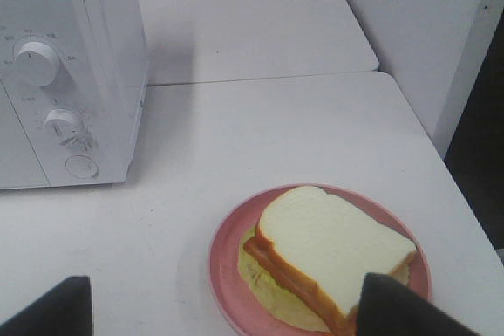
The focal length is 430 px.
Input: Relative to the gripper, how far over to the left or right is the round pink plate at (229,279) in inches? Digits only. Use signs: + is right.
Output: 0.4
Input: Lateral offset direction of the sandwich at (330,251) relative to the TCP: left or right?
Output: right
Input: How far into the scene is the round pink plate at (229,279), counting from the camera in inches? Digits only.
Output: 17.1
Input: Given the gripper's current pointing direction, how far ahead of the fingertips is the sandwich at (330,251) in inches? Digits only.
Output: 9.9
